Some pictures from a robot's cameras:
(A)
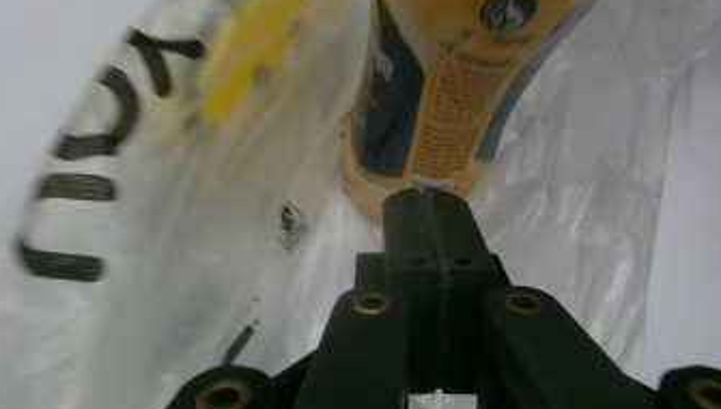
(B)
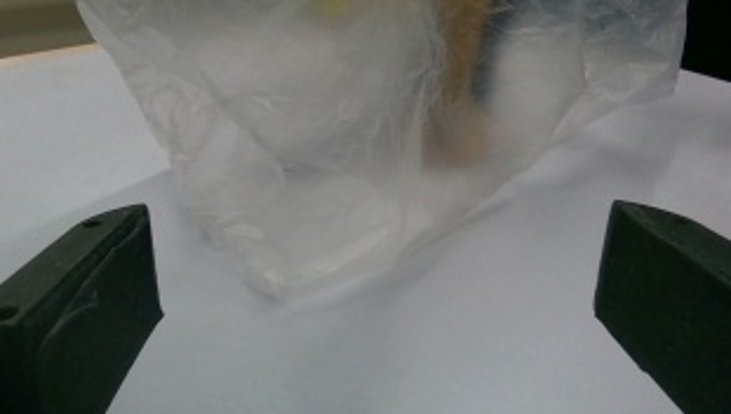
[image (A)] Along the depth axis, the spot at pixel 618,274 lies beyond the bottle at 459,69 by 7.7 cm.
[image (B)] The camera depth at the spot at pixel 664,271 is 8.4 cm.
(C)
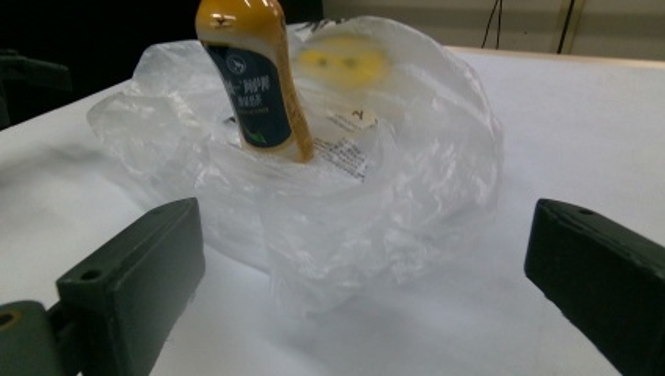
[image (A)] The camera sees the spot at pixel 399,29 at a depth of 12.1 cm.
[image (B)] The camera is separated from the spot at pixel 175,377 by 18.1 cm.
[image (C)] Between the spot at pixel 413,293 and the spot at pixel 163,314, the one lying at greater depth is the spot at pixel 413,293.
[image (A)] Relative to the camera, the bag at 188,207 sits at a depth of 19.6 cm.
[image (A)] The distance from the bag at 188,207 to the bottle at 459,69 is 12.8 cm.
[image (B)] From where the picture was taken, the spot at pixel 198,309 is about 20.8 cm away.
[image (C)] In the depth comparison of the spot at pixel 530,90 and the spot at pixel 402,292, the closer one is the spot at pixel 402,292.
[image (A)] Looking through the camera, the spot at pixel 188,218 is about 19.5 cm away.
